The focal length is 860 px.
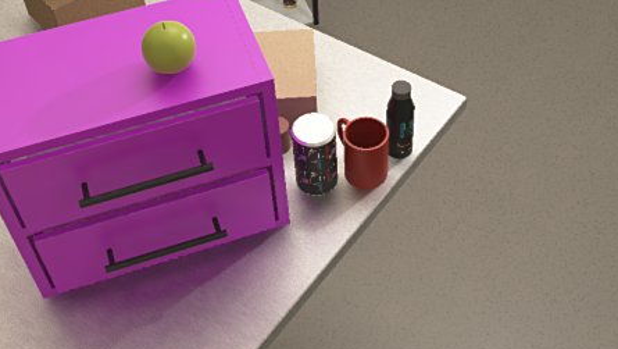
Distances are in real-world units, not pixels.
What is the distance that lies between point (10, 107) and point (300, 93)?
1.569ft

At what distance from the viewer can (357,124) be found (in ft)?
4.319

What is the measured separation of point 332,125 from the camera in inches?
49.65

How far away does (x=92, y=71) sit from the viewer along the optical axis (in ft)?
3.596

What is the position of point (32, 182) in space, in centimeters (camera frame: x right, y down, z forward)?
(-33.6, 1.0, 105.0)

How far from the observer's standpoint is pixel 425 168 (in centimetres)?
231.5

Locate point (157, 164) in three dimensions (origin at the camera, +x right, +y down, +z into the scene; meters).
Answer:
(-0.193, -0.013, 1.099)

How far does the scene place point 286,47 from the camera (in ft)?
4.753

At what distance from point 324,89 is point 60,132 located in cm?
56.5

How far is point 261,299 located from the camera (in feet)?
4.011

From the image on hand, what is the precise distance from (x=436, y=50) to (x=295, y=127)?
1441mm

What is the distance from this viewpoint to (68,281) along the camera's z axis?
3.979ft

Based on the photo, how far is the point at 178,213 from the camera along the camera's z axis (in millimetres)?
1183

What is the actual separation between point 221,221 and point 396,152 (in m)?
0.313
